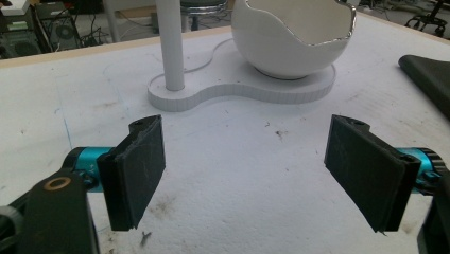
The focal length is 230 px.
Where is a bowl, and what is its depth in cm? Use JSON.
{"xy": [293, 34], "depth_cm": 21.5}
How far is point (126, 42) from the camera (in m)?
0.360
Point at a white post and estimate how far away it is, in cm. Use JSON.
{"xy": [169, 53], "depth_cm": 22.1}
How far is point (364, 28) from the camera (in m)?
0.514
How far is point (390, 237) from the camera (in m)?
0.158
